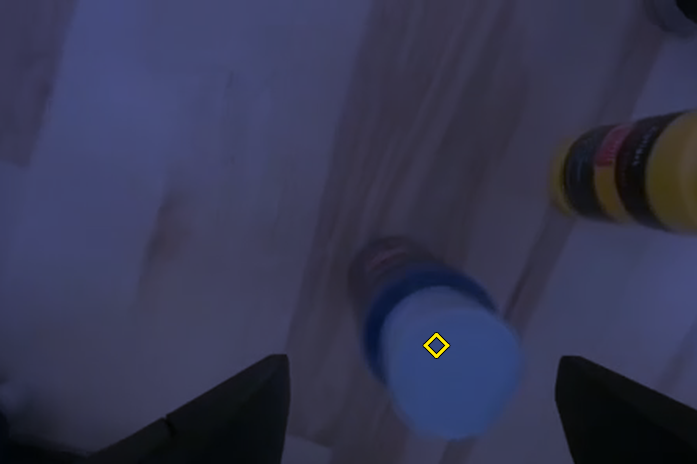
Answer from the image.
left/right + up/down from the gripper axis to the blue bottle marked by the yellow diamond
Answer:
Left by 0.2cm and up by 1.3cm.
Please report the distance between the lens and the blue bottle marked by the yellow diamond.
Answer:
9.4cm.
